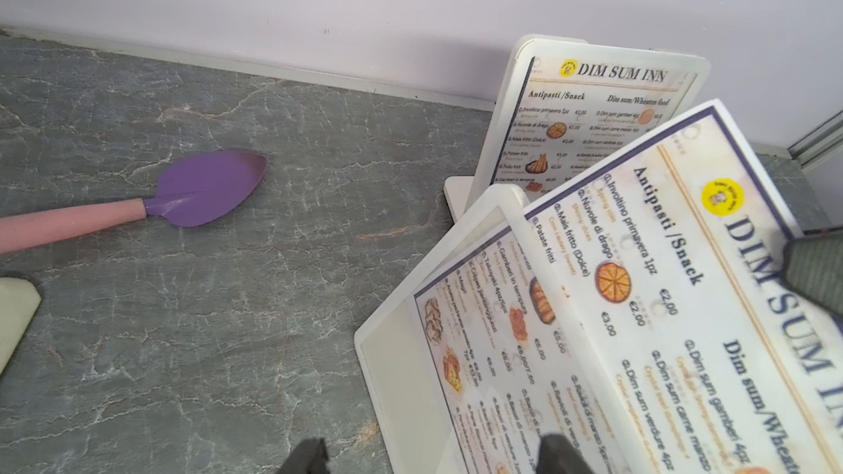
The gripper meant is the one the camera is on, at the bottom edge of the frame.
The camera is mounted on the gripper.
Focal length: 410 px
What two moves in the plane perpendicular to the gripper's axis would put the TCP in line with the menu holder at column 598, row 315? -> right: 79 mm and down: 27 mm
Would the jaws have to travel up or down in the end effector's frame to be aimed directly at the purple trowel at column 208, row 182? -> down
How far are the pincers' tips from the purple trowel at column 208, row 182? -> 380 mm
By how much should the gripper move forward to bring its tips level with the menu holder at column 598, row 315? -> 86 mm
